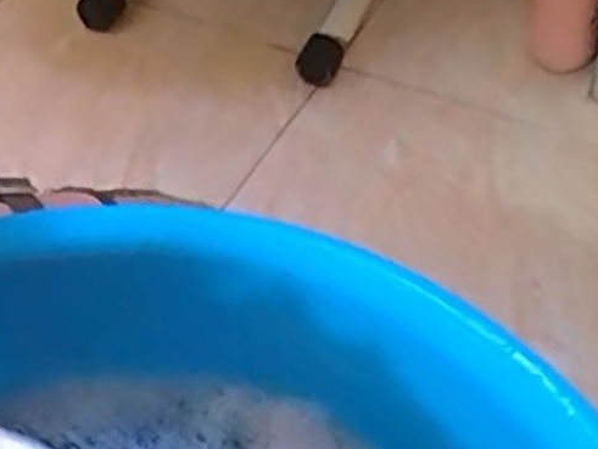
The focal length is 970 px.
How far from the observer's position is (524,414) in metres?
0.381

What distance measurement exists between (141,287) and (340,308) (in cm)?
10.2

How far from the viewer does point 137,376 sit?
50.5 cm

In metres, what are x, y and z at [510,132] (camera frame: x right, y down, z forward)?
(0.157, -0.068, 0.706)

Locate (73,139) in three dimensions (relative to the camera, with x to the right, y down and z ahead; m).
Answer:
(-0.164, -0.064, 0.743)

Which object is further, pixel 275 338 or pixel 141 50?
pixel 141 50

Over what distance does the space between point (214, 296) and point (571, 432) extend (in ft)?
0.571

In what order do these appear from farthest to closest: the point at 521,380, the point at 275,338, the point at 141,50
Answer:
the point at 141,50 > the point at 275,338 > the point at 521,380

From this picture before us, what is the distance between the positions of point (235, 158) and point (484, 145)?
183 millimetres

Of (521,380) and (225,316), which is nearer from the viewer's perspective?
(521,380)

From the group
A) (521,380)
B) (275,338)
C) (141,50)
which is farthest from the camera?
(141,50)

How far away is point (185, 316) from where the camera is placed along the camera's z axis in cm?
47.5

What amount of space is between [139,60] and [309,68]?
5.33 inches

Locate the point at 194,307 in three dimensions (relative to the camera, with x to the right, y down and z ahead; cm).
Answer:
(-4.8, 3.8, 46.9)

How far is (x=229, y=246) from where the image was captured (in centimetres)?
45.0

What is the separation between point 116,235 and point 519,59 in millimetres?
421

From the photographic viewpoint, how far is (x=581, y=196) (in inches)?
25.90

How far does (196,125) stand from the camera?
741 mm

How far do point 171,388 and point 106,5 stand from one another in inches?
16.19

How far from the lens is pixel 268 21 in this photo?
2.656 feet

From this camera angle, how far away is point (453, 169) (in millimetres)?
685

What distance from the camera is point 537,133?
0.703 meters

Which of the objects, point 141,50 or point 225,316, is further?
point 141,50
